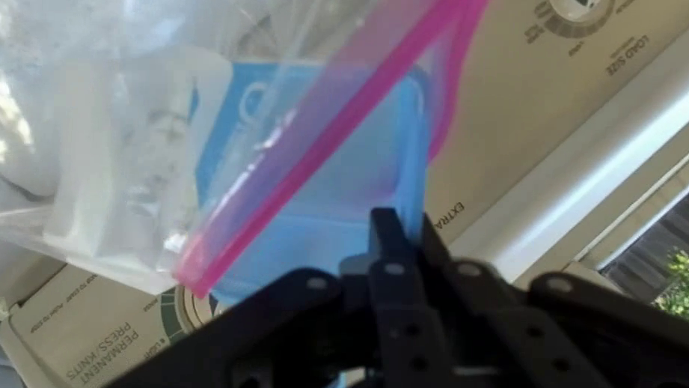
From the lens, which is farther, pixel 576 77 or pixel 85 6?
pixel 576 77

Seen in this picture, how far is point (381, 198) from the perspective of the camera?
0.190m

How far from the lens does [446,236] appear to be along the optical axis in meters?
0.349

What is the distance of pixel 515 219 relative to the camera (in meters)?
0.344

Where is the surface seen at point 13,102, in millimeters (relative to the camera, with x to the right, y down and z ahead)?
(-165, -45, 260)

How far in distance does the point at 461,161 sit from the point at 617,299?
0.765 ft

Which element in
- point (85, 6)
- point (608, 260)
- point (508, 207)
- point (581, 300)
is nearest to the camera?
point (581, 300)

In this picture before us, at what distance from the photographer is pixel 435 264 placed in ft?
0.441

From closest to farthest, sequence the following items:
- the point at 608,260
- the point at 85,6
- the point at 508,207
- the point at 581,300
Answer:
the point at 581,300
the point at 85,6
the point at 508,207
the point at 608,260

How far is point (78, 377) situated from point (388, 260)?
10.56 inches

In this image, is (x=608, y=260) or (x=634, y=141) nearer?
(x=634, y=141)

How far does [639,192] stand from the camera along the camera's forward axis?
0.544 m

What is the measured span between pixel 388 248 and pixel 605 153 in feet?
0.845

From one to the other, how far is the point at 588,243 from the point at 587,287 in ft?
1.486

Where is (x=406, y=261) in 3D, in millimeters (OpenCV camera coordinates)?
(14, 16, 132)

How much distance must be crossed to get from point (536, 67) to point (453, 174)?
8.5 centimetres

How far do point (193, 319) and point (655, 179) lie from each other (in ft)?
1.484

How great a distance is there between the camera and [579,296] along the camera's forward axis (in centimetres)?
12.0

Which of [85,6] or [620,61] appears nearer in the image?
[85,6]

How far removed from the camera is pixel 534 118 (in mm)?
354

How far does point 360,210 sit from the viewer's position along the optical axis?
195 millimetres

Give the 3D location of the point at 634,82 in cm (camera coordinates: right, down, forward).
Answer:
(18.0, -7.0, 36.0)

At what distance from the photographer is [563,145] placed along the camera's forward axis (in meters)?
0.351
